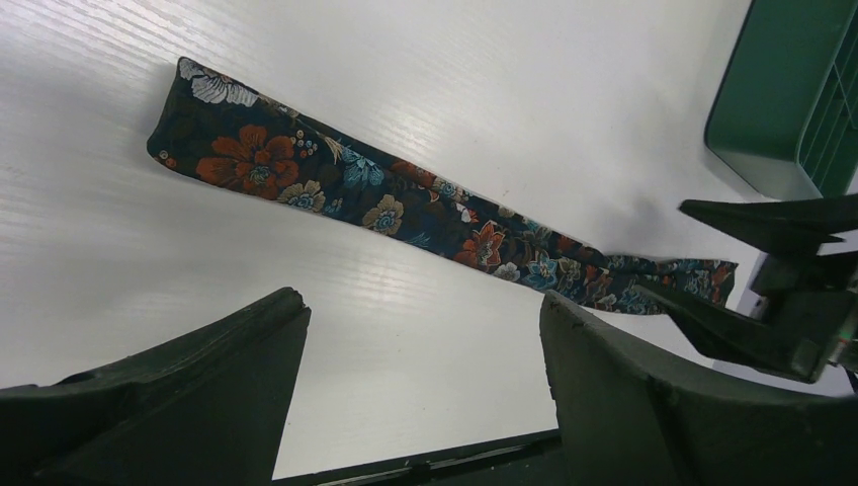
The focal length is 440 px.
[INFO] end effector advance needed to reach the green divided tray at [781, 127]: 10.2 inches
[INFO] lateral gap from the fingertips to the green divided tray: right: 12.5 inches
